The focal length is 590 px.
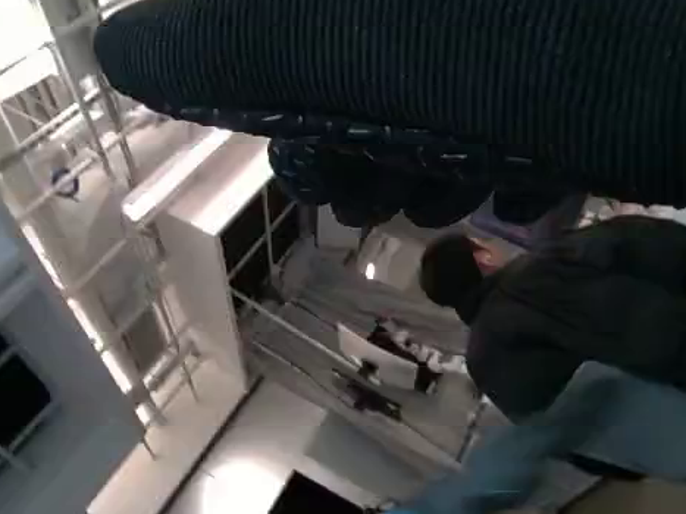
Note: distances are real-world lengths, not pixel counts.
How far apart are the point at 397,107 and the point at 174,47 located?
1.32 inches

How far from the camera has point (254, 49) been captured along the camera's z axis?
0.08m

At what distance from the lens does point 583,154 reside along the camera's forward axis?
0.214 feet

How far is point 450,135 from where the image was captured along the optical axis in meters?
0.07

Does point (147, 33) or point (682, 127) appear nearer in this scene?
point (682, 127)

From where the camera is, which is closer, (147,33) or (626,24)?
(626,24)

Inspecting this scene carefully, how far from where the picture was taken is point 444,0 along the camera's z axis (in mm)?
67

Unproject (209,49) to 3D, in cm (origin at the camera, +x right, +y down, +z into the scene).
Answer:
(-1.8, -2.8, 8.1)

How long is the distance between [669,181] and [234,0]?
0.190ft

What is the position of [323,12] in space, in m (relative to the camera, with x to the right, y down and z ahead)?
(-0.002, -0.029, 0.072)

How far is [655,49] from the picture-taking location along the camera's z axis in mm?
58

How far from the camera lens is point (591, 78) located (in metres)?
0.06

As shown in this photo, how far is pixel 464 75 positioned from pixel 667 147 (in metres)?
0.02

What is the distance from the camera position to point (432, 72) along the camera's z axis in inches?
2.70

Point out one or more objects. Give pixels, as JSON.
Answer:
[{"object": "dark jacket", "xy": [589, 315]}]

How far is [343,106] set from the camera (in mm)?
76
